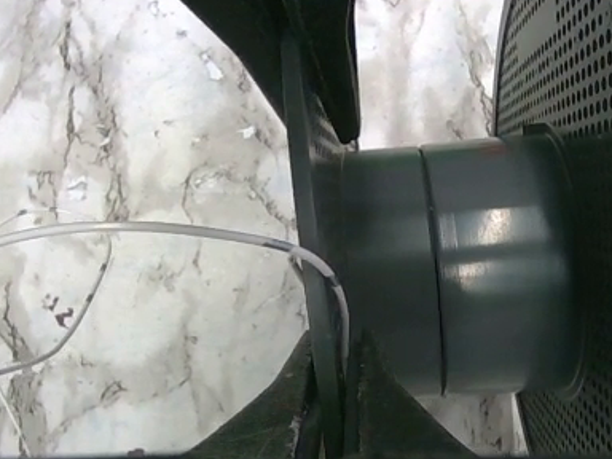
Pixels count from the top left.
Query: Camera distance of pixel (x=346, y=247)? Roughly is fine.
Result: 16 cm
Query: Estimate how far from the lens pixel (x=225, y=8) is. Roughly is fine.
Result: 11 cm
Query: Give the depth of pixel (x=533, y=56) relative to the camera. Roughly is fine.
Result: 19 cm
